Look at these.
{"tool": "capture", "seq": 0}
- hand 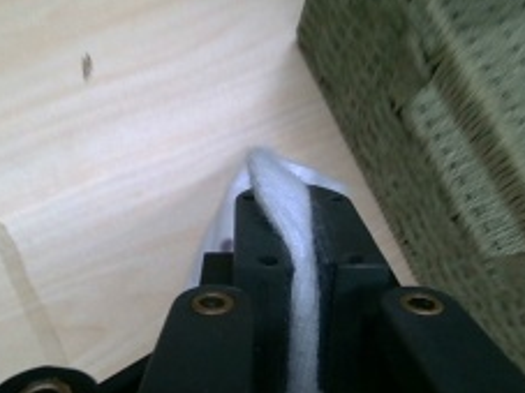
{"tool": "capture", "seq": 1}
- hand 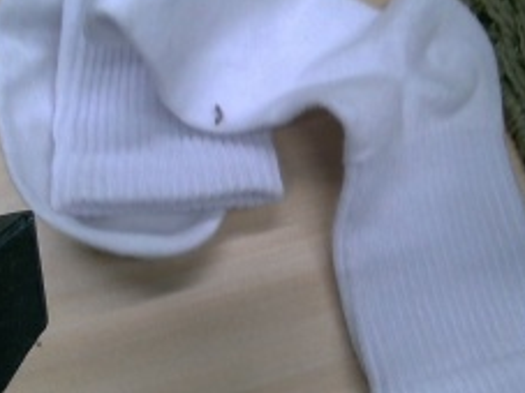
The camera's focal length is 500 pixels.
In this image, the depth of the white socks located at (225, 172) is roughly 0.163 m.
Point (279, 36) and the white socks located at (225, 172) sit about 0.051 m from each other.
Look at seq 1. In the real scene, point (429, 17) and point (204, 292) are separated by 0.126 m, point to point.
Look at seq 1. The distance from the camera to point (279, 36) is 0.175 m.
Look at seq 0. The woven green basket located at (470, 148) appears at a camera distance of 0.204 m.
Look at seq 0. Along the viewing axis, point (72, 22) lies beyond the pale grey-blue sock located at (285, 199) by 0.196 m.
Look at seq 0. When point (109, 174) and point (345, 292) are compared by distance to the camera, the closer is point (345, 292).
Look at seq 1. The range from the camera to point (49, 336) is 0.152 m.
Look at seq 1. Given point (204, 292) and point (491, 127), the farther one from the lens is point (491, 127).
